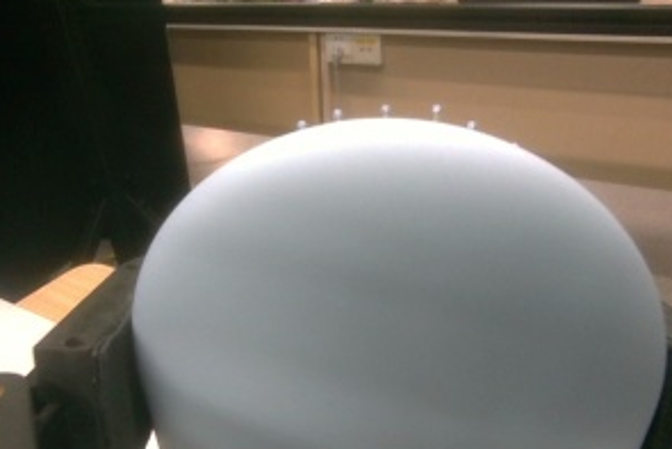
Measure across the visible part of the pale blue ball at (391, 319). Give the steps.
Physical size ≈ 7.6 cm
Opposite edges: (133, 319), (664, 319)
Size in the image = 664 - 133 = 531 px
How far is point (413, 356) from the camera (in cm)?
6.3
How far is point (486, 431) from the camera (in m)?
0.06
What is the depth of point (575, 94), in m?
1.31
